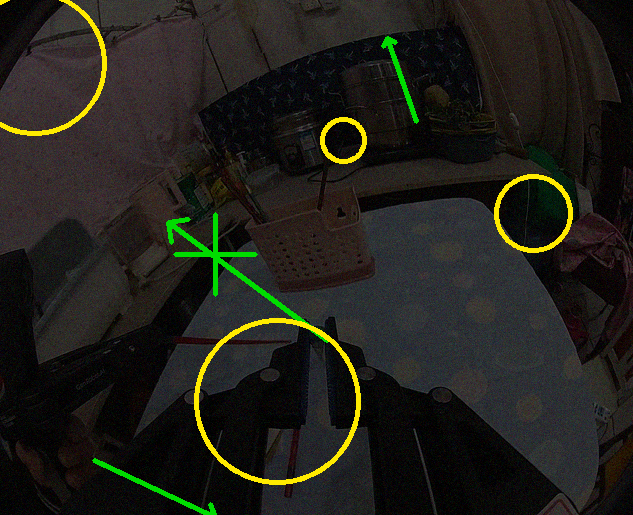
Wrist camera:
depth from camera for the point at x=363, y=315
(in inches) 13.9
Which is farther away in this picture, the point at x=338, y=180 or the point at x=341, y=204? point at x=338, y=180
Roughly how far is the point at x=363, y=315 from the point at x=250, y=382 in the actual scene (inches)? 11.8
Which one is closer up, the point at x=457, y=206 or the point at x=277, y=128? point at x=457, y=206
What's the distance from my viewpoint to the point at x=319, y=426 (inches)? 9.5
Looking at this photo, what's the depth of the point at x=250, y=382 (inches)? 2.7
